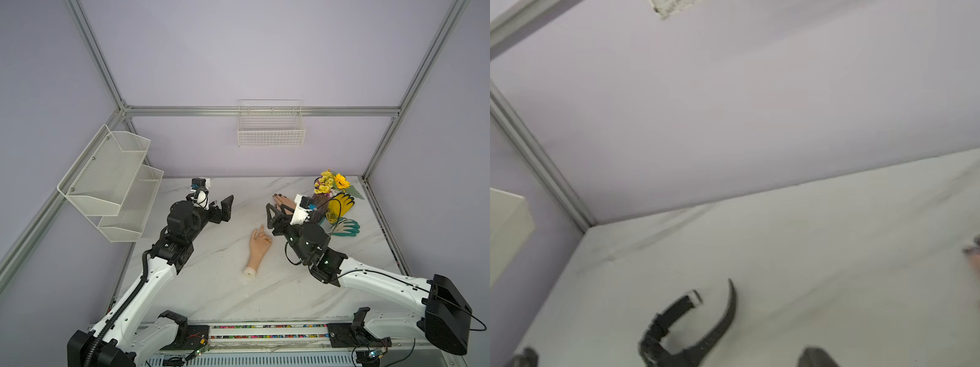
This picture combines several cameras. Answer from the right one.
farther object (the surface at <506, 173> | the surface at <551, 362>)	surface at <506, 173>
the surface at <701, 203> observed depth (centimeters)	75.0
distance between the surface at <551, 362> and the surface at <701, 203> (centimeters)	33.2
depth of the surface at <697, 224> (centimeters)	67.3
